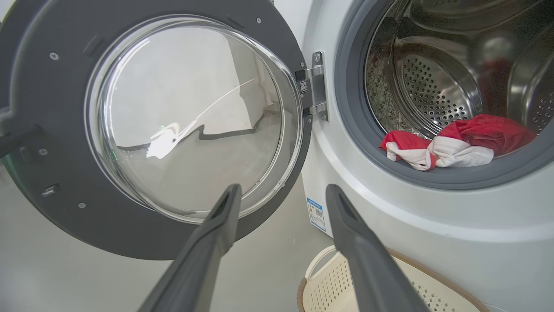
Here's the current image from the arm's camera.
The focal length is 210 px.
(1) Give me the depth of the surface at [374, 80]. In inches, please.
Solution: 24.9 inches.
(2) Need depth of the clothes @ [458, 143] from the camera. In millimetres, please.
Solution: 350 millimetres.
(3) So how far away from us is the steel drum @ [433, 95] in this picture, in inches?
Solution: 24.1 inches.
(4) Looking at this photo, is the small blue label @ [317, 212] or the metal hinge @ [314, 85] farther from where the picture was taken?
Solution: The small blue label.
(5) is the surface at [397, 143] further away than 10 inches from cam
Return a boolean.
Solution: True
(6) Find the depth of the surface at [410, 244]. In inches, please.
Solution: 16.5 inches.
